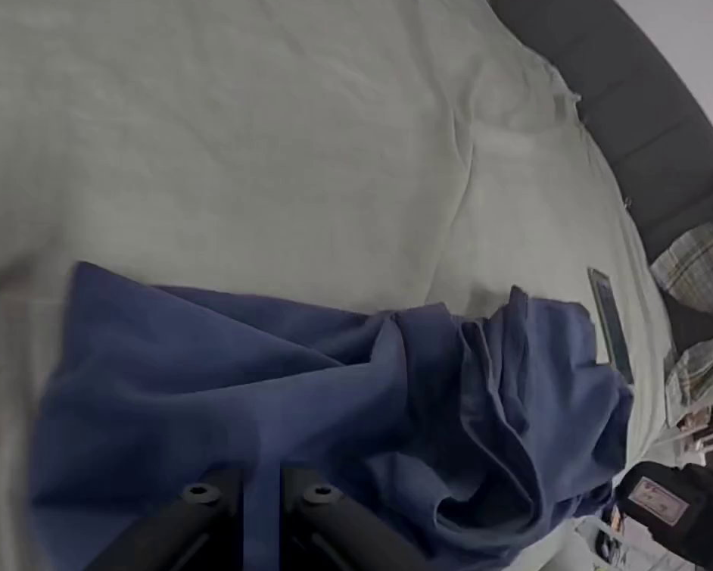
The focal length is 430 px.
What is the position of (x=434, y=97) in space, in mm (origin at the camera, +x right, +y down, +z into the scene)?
(86, -187, 411)

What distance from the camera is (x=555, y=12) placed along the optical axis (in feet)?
2.97

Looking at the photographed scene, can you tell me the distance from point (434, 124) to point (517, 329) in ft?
0.68

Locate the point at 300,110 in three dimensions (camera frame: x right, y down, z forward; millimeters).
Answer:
(-34, -115, 267)

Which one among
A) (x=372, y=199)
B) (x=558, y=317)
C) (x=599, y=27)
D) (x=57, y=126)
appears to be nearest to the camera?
(x=57, y=126)

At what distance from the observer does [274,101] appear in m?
0.25

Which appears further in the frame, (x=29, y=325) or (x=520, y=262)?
(x=520, y=262)

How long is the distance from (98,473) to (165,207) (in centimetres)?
11.6

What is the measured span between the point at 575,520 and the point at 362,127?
15.36 inches

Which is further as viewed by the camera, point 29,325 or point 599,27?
point 599,27

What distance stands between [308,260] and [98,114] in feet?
0.42

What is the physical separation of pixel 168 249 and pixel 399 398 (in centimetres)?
13.2

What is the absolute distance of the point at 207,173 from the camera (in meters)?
0.20

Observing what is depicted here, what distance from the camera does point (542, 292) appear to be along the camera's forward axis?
0.41m

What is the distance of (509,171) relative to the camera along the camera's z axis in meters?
0.47

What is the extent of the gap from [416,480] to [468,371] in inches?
2.62

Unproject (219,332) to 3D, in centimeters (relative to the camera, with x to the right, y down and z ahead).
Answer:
(-5.2, 1.8, 15.8)

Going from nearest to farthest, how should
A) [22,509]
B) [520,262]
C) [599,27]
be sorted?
1. [22,509]
2. [520,262]
3. [599,27]

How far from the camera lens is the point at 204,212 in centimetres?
18.9

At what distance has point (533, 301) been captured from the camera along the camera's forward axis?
30.7 centimetres

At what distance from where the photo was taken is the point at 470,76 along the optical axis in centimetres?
53.1

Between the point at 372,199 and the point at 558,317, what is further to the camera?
the point at 558,317

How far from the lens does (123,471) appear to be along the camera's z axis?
0.12 meters
